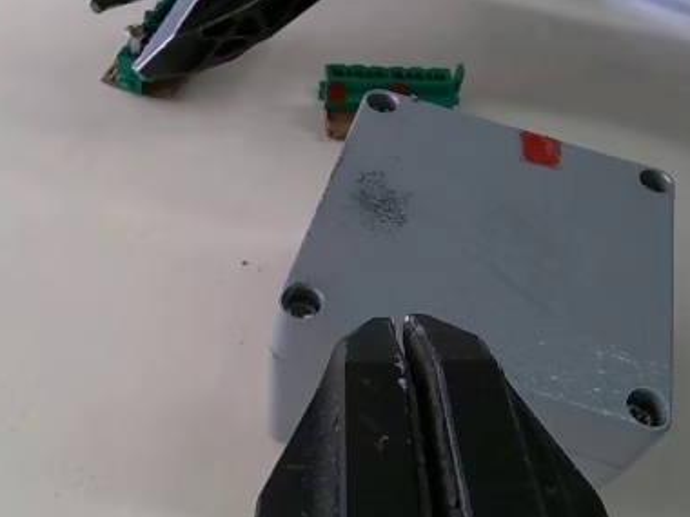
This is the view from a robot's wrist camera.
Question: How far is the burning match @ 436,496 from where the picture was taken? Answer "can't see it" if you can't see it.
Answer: can't see it

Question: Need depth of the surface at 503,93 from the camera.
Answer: 10.6 inches.

